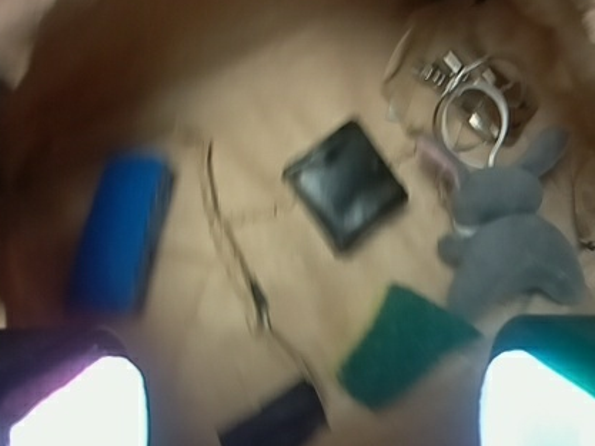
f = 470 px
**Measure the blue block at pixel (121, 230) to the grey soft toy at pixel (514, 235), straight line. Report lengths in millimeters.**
169 mm

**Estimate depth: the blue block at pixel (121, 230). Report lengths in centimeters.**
21.0 cm

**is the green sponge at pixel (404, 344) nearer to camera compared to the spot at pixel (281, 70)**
yes

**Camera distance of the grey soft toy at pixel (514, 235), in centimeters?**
19.2 cm

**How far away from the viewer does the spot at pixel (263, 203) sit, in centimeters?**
23.5 cm

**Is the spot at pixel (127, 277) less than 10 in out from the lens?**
yes

